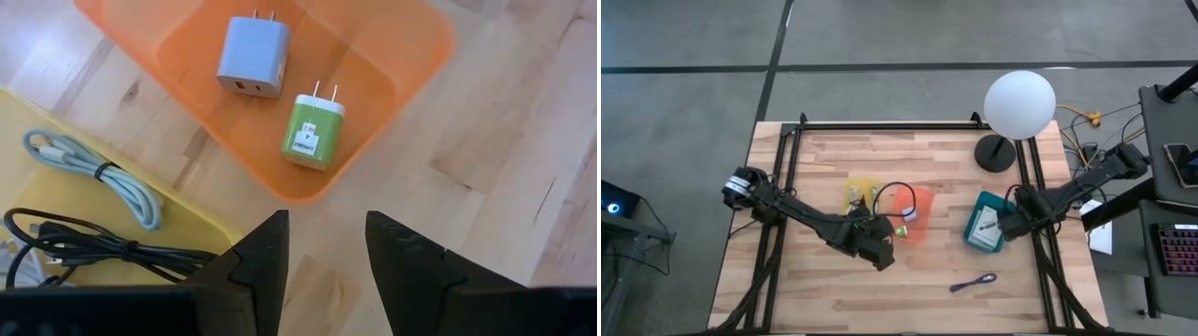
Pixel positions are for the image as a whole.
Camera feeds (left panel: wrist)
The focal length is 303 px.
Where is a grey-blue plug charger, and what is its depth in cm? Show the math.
Pixel: (253, 57)
Edge pixels: (223, 48), (286, 57)
Size in the image = sqrt((286 - 223)**2 + (57 - 48)**2) = 64 px
Actual size ~ 4.2 cm
Depth = focal length * actual size / size in the image = 303 * 4.2 / 64 = 19.9 cm
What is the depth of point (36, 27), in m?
0.240
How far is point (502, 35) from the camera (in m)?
0.220
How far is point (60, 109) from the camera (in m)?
0.227
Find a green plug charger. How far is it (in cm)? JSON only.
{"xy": [313, 133], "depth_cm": 17.9}
